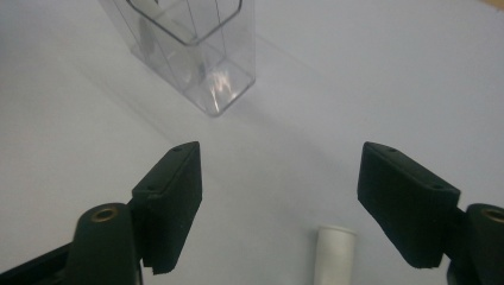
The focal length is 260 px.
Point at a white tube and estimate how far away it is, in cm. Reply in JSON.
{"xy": [336, 238], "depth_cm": 16.6}
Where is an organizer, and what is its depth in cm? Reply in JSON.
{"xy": [208, 73], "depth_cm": 17.9}
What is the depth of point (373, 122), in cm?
22.8
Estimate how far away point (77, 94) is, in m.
0.244
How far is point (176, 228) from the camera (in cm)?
7.3
